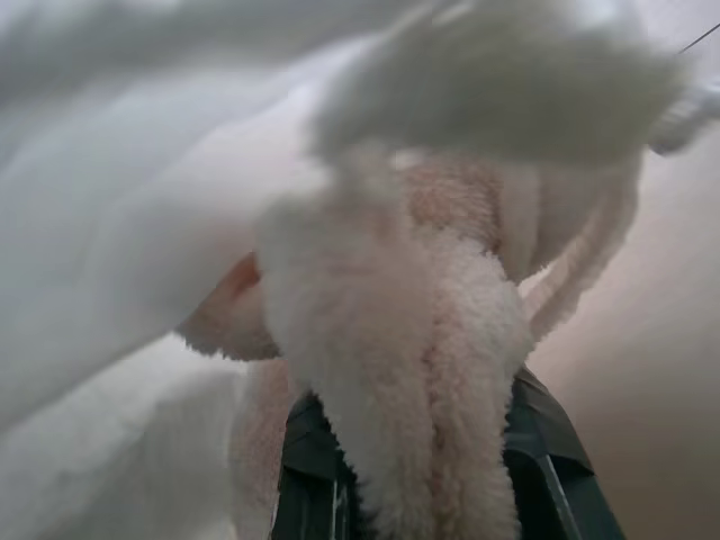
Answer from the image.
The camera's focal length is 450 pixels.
Compare the depth of point x=99, y=413 and point x=446, y=284; which is closer to the camera?
point x=446, y=284
How far does the camera sit from the towel located at x=416, y=339? Report lengths in cm. Number only.
5.9
Tell me the distance between the towel located at x=416, y=339 and point x=300, y=305. Report lengths in cm. Number only.
1.6
How far from the camera would you say point x=323, y=408 is? Report lengths in cm. Number only.
6.0
What's the camera depth reading for point x=514, y=476? Report lengths in cm. Number only.
5.7
